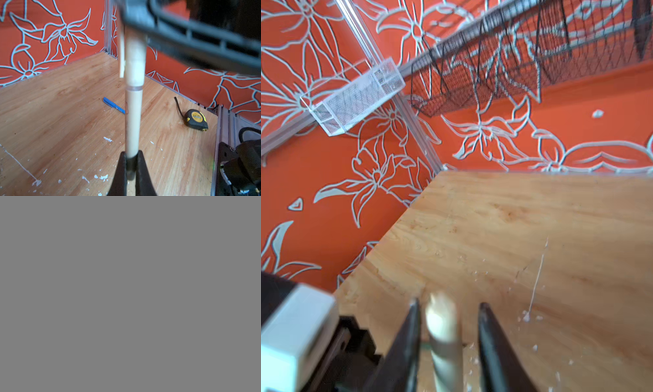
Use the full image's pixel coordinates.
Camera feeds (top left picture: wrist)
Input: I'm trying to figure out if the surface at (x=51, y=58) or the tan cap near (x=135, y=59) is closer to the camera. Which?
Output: tan cap near (x=135, y=59)
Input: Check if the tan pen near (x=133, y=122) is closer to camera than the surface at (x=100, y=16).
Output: yes
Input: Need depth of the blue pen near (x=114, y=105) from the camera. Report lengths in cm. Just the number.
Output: 41.9
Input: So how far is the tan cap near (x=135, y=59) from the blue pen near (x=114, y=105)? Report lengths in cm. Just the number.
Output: 36.5
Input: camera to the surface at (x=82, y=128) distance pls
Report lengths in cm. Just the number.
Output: 34.8
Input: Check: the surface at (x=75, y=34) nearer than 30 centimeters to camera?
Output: no
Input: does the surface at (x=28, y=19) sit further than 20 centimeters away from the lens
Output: yes
